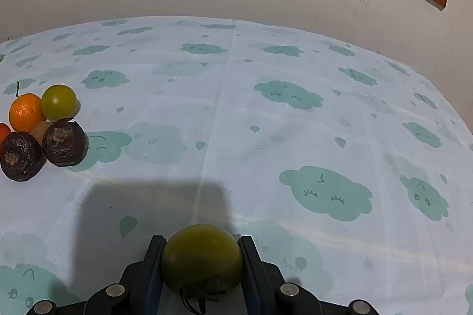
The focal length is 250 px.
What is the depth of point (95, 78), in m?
0.26
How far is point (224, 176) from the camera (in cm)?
16.0
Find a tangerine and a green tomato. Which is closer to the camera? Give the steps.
Tangerine: pixel (26, 112), depth: about 18.0 cm
Green tomato: pixel (201, 258), depth: about 9.3 cm
Compare the depths: 9.3 < 18.0
Closer to the camera: green tomato
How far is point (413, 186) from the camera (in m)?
0.15
